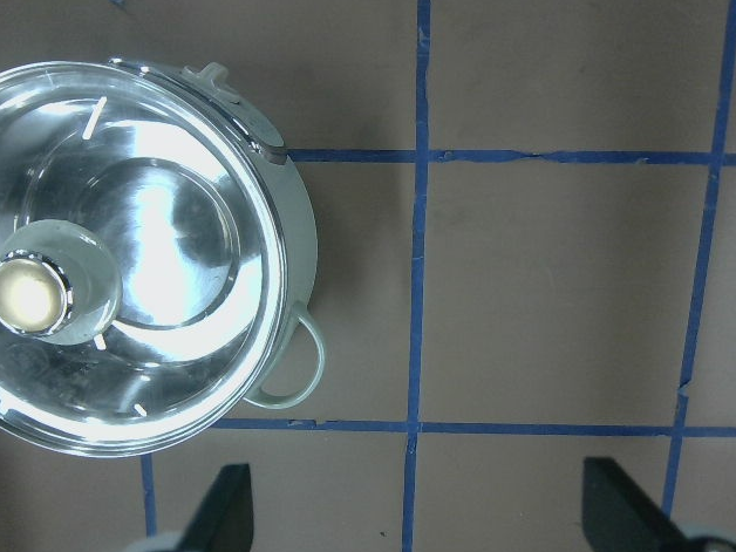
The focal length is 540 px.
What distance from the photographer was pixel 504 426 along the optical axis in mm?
479

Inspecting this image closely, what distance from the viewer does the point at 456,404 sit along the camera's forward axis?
18.77 inches

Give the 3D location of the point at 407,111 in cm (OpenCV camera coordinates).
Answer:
(3.1, -13.0, 42.7)

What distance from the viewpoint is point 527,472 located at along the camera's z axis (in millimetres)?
488

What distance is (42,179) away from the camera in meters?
0.386

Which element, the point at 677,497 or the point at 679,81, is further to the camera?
the point at 677,497

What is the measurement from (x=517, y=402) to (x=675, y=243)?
18.7cm

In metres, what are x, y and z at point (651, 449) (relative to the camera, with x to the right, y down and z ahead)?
(0.252, 0.155, 0.478)

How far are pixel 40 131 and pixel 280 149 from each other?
156 mm

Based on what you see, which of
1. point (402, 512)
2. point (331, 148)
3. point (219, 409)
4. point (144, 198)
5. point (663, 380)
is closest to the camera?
point (219, 409)

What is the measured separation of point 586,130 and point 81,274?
0.368 m

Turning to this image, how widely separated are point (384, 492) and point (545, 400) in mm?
168

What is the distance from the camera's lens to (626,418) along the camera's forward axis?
0.473 m

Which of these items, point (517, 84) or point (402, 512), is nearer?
point (517, 84)

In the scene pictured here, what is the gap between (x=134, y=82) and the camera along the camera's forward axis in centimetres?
31.0

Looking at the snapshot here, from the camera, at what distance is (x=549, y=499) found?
1.615 ft

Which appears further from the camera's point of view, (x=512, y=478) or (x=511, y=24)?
(x=512, y=478)

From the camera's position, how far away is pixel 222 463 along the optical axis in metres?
0.498

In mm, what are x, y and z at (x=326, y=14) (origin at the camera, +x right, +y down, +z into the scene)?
(-32, -201, 415)

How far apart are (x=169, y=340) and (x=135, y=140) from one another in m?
0.151

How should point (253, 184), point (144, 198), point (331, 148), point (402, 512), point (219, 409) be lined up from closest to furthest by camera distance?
point (253, 184) < point (219, 409) < point (144, 198) < point (331, 148) < point (402, 512)

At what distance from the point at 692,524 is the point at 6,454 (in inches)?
25.03

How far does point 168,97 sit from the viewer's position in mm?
313
